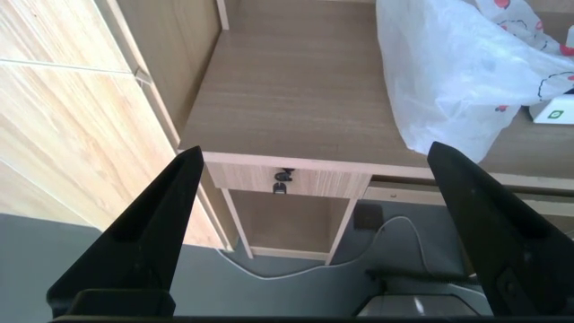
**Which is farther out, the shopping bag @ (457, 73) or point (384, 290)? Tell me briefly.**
Point (384, 290), I'd say.

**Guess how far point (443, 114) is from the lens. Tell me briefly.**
15.1 in, roughly.

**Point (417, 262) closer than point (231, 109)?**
no

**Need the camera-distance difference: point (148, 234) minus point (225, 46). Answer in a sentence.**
Depth difference is -20.9 in.

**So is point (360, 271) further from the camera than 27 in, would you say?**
yes

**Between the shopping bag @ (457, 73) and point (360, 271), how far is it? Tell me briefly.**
Estimated: 33.6 in.

